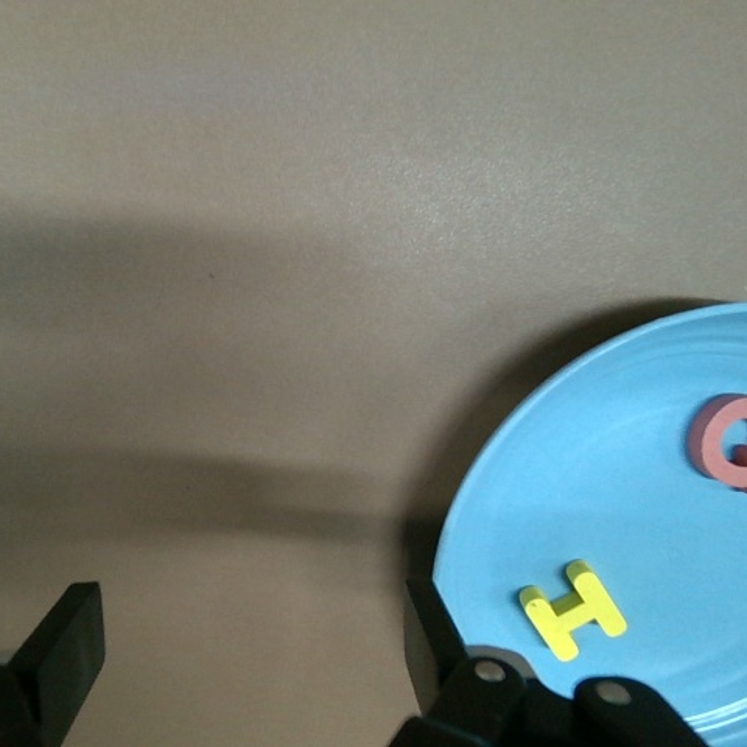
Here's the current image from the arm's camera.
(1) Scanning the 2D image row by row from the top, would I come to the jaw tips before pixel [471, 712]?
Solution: yes
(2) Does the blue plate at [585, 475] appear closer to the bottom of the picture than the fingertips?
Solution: no
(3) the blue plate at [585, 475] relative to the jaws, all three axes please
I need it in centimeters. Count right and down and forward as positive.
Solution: (11.7, -1.7, 5.4)
